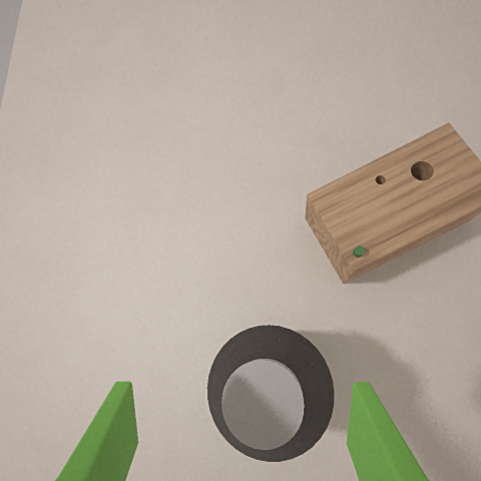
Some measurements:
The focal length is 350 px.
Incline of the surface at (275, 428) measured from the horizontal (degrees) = 0
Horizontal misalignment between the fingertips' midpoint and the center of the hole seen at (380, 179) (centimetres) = 14
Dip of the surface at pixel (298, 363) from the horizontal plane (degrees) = 56
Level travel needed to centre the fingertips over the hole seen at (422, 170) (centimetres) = 16
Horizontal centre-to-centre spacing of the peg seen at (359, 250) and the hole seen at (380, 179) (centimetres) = 5
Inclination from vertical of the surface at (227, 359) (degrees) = 34
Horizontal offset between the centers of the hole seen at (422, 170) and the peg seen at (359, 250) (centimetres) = 7
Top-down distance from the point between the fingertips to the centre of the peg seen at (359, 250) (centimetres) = 9
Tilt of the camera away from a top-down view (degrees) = 18
